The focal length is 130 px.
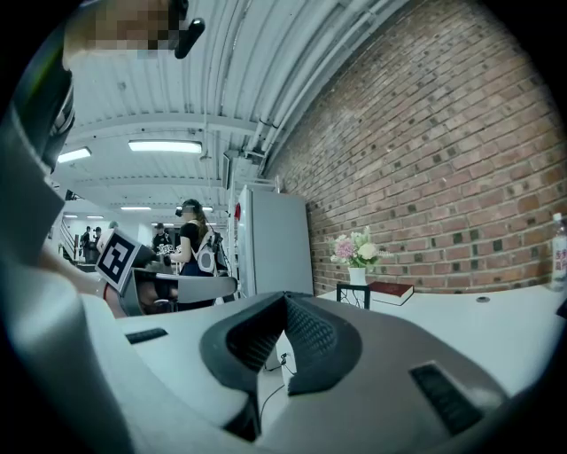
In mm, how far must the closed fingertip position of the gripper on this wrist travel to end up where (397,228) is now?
754

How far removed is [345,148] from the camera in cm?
85.6

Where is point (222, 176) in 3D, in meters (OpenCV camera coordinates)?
(-1.352, -1.028, 2.787)

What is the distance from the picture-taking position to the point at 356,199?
31.54 inches

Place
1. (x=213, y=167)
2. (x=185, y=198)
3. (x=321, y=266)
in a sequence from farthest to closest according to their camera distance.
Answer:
(x=185, y=198)
(x=213, y=167)
(x=321, y=266)

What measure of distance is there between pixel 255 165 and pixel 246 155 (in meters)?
0.304

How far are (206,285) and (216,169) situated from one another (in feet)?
11.163

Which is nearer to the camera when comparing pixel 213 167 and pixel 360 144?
pixel 360 144

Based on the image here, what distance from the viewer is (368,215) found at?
28.30 inches

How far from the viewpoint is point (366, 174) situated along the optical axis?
0.726 m

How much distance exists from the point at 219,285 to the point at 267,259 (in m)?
0.830

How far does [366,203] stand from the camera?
73.6 centimetres

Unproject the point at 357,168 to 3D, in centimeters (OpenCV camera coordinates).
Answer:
(50.0, -36.1, 78.3)

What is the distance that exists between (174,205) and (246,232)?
4791 mm

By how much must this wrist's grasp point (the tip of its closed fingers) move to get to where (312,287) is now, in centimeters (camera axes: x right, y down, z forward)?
(26.4, 51.3, 96.1)

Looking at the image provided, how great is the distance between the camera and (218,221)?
4325 millimetres

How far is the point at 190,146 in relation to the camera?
1.583 meters

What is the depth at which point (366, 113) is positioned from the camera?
65.6cm

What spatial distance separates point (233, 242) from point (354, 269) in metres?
1.259

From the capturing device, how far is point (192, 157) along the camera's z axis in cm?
233.8

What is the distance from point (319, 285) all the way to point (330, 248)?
376mm

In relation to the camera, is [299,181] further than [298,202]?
Yes

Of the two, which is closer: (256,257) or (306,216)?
(256,257)

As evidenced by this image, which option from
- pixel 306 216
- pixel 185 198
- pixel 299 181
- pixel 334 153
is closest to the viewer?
pixel 334 153

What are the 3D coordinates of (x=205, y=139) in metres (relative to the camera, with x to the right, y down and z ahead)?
(-1.218, -1.316, 1.751)

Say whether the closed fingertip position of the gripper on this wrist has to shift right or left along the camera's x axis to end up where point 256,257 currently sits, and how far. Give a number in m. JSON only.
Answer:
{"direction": "left", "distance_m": 0.179}

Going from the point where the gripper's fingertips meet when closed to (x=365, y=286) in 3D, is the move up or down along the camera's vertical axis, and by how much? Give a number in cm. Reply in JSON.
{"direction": "down", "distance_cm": 13.9}
